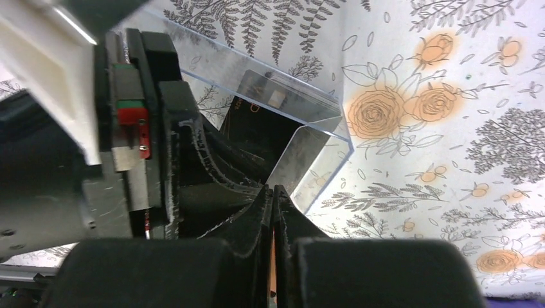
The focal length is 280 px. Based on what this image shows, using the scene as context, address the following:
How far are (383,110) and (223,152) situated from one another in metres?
0.126

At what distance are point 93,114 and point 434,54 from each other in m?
0.195

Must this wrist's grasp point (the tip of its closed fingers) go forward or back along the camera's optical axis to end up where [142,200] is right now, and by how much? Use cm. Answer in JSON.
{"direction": "back", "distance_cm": 4.5}

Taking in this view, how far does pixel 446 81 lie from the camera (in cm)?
19.0

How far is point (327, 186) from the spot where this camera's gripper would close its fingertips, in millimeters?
114

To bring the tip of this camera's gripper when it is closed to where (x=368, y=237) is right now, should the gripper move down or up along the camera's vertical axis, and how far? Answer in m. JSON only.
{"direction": "down", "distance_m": 0.064}

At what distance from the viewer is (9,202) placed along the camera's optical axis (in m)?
0.089

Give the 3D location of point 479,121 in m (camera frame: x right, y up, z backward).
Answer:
(0.151, 0.026, -0.203)

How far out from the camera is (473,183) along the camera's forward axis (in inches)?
9.21

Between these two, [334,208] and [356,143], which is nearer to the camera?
[356,143]

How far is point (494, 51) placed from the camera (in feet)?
0.577

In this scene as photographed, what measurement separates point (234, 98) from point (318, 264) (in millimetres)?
195

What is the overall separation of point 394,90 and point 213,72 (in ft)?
0.431

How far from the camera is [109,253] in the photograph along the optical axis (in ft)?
0.109

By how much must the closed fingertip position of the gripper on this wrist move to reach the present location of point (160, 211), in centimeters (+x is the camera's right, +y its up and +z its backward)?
(-4.6, -0.4, 3.6)

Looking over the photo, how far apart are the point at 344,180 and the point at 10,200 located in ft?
0.713

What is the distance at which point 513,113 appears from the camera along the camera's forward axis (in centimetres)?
19.6

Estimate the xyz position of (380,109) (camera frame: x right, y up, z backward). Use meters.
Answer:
(0.079, 0.036, -0.207)

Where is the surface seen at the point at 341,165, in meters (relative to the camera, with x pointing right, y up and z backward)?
(0.055, -0.007, -0.232)

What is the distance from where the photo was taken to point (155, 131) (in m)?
0.090

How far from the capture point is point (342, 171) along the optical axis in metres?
0.243

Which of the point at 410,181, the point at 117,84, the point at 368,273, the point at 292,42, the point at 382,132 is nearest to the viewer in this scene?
the point at 368,273

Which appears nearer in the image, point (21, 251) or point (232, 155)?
point (21, 251)

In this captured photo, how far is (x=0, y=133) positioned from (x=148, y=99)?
5.0 cm

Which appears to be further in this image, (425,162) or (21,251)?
(425,162)

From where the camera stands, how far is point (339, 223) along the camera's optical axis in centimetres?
28.0

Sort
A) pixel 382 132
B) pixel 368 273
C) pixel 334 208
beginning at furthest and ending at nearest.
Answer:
pixel 334 208 > pixel 382 132 > pixel 368 273
